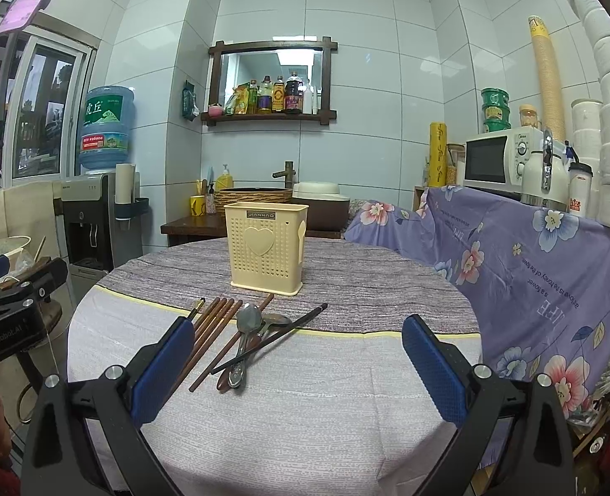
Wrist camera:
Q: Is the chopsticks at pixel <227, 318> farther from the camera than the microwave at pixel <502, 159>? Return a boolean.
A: False
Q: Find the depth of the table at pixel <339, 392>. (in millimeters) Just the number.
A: 238
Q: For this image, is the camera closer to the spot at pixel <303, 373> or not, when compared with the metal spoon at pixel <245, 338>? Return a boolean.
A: True
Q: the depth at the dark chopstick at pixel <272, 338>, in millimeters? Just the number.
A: 319
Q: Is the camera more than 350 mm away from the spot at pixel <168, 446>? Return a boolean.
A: False
